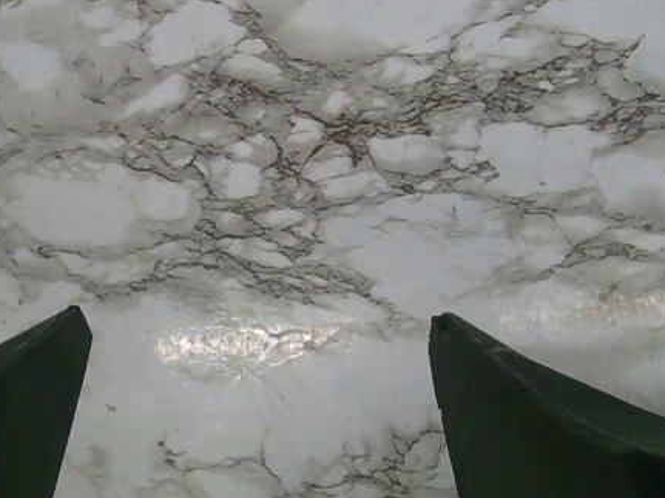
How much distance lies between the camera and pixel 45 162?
1.114ft

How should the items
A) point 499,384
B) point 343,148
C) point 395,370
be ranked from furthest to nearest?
point 343,148, point 395,370, point 499,384

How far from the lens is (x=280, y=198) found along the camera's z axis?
328 mm

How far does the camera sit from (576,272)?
312 mm

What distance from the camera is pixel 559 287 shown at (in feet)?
1.018

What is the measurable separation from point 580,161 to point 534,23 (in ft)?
0.270

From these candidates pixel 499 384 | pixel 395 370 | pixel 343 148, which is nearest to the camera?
pixel 499 384

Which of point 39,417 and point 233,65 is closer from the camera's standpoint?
point 39,417

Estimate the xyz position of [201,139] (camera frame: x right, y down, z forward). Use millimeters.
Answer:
(-74, -62, 338)

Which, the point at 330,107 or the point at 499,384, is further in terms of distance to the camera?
the point at 330,107

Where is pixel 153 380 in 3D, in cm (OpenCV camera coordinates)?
(-9.4, 6.9, 31.0)

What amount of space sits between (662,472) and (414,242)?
259mm

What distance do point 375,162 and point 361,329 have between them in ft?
0.294

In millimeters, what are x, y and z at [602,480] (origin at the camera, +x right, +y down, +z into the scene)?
(31, 27, 72)

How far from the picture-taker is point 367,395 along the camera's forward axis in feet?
0.996

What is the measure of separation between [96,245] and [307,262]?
0.119 m

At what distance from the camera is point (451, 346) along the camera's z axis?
0.133 metres

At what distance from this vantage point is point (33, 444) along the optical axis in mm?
113

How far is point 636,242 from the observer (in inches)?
12.34

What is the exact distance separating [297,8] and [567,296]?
0.218m

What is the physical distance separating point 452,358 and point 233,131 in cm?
23.9

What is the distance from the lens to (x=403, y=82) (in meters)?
0.338

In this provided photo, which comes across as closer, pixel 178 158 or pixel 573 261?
pixel 573 261
